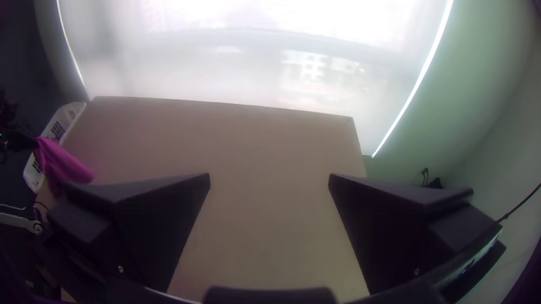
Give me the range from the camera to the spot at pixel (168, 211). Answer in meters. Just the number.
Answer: 0.064
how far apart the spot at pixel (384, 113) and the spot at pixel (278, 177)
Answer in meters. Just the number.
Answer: 0.609
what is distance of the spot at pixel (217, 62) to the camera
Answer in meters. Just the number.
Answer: 0.695
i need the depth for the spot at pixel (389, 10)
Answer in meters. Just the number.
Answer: 0.460
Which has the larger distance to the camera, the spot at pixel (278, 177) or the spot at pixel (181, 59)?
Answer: spot at pixel (181, 59)
